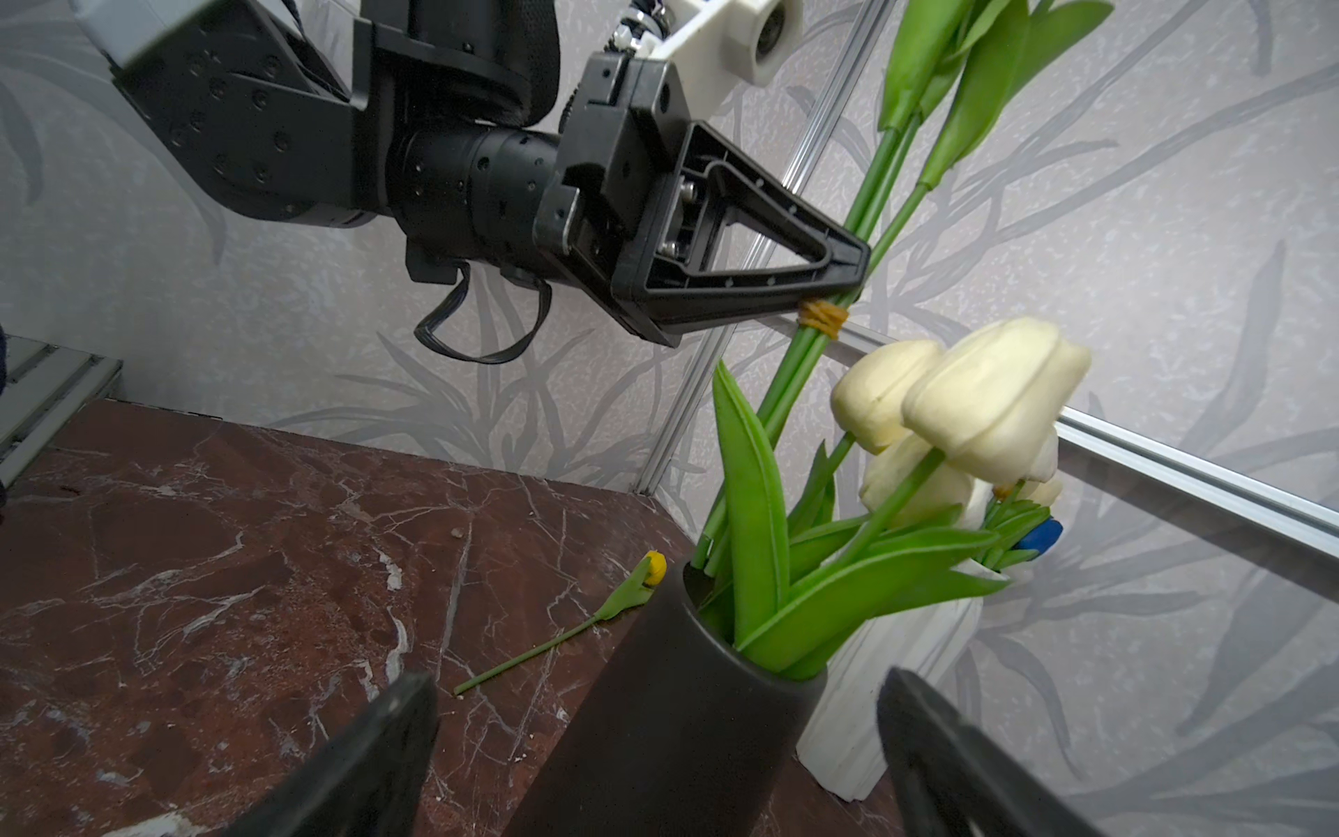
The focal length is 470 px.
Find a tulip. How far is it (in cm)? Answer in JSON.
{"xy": [983, 405], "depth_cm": 13.8}
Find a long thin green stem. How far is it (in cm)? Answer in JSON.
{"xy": [593, 620], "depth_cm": 48.1}
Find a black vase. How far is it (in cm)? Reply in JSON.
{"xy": [676, 745], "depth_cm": 16.8}
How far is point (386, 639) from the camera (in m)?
0.359
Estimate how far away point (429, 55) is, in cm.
18.4
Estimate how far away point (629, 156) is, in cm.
15.6
